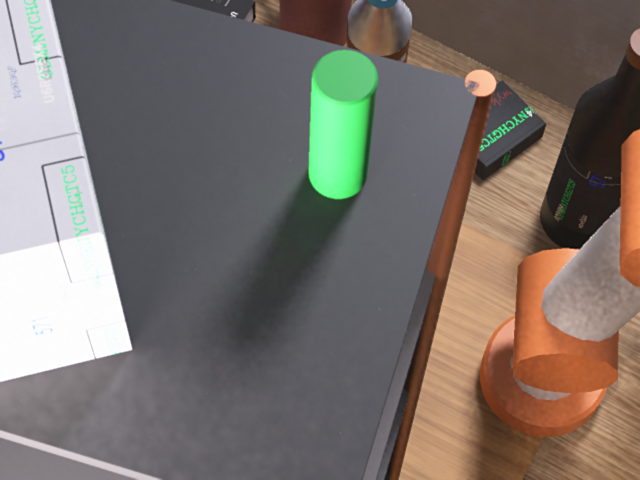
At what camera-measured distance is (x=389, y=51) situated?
1.353 meters

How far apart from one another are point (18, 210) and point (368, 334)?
0.504ft

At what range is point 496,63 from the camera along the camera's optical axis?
1645mm

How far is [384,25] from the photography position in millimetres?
1330

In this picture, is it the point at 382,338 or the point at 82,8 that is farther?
the point at 82,8

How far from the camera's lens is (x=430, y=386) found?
131.3cm

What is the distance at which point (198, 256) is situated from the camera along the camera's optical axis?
1.848 ft

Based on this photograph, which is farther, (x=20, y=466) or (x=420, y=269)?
(x=20, y=466)

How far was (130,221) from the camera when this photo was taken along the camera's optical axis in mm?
569

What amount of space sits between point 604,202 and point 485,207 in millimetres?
147

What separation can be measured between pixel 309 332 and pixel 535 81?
1132 mm

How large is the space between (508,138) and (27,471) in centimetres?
80.0

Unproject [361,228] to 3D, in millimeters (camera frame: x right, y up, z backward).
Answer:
(17, 5, -570)

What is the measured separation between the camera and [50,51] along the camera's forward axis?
0.487 meters

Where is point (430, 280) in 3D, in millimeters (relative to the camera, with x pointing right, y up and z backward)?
(59, -21, -758)

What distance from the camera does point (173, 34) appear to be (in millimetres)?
610

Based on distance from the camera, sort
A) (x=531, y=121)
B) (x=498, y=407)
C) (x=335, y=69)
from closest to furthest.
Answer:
(x=335, y=69) < (x=498, y=407) < (x=531, y=121)
